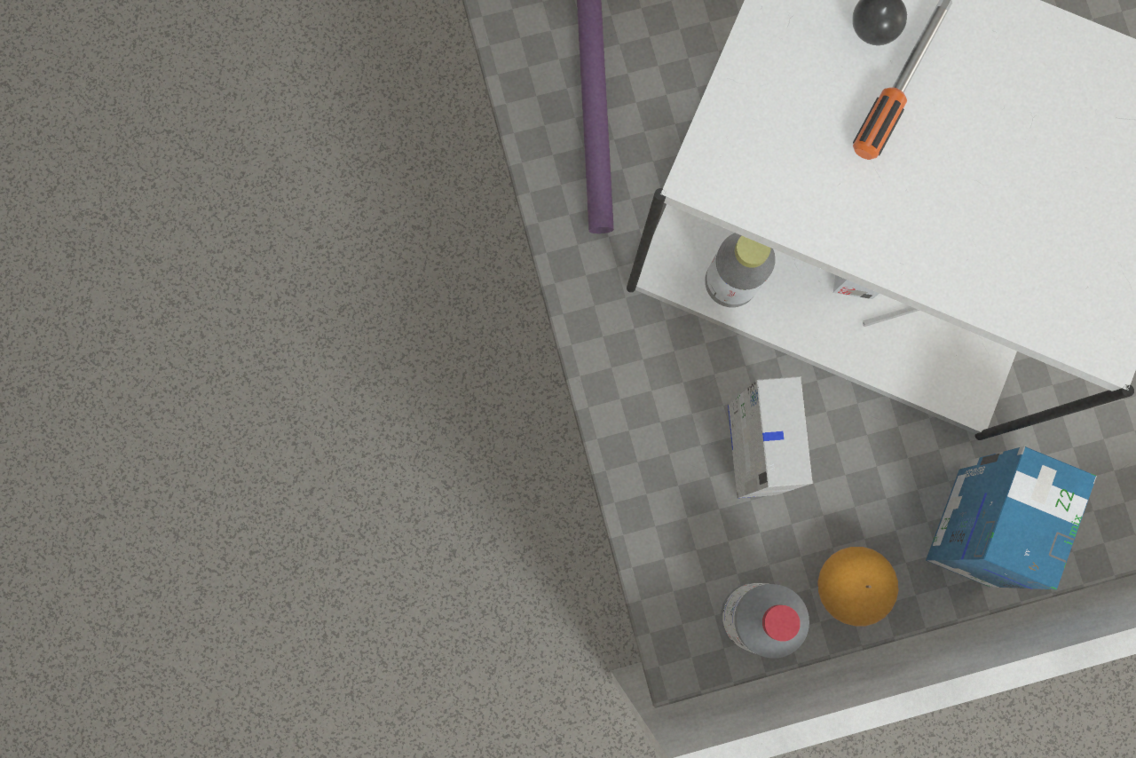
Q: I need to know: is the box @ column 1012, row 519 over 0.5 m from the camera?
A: Yes
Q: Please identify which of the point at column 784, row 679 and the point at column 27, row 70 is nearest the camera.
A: point at column 784, row 679
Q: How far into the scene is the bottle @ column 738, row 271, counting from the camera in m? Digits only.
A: 1.14
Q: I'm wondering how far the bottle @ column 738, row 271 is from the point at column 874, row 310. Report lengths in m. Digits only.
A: 0.18
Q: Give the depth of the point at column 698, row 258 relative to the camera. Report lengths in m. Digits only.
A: 1.25
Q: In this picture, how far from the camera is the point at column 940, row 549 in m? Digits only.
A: 1.19
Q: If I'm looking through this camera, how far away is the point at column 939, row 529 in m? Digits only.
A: 1.22
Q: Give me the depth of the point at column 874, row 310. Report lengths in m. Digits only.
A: 1.24
